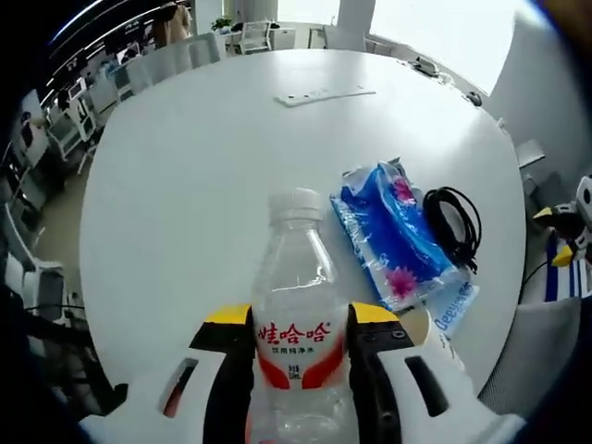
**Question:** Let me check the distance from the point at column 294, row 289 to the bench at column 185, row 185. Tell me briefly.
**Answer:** Approximately 210 millimeters.

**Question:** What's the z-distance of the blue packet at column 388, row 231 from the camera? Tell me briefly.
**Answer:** Close to 168 millimeters.

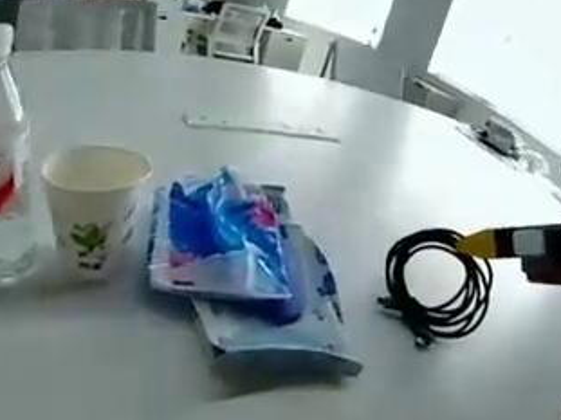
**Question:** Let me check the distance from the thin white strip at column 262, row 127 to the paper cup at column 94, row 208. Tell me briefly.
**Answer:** Approximately 451 millimeters.

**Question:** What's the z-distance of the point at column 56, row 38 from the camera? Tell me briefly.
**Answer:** Close to 898 millimeters.

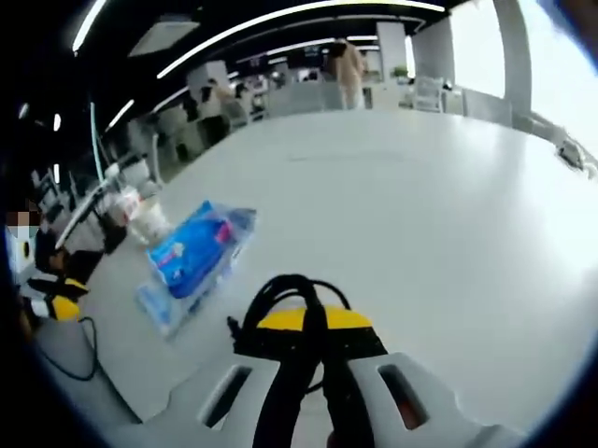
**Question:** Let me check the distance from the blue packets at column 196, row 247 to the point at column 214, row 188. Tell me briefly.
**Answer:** Approximately 223 millimeters.

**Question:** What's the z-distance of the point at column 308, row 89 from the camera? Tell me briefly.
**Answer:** Close to 941 millimeters.

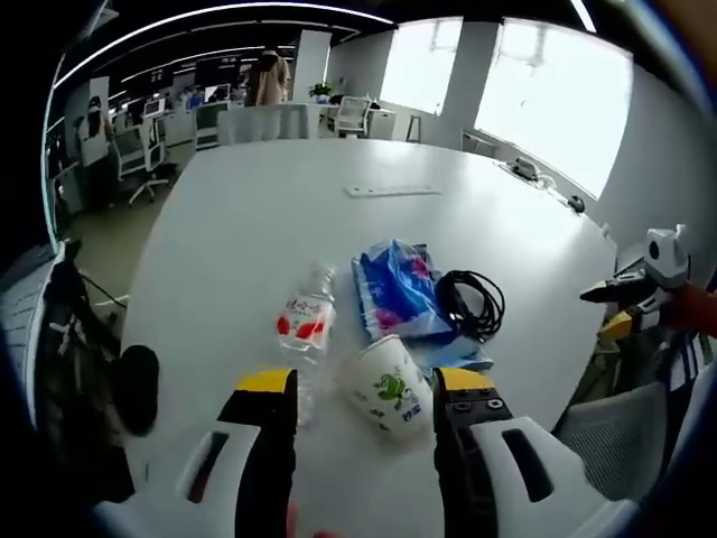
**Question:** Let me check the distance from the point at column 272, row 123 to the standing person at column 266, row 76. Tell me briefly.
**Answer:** Approximately 1670 millimeters.

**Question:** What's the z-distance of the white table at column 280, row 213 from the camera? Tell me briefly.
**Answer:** Close to 424 millimeters.

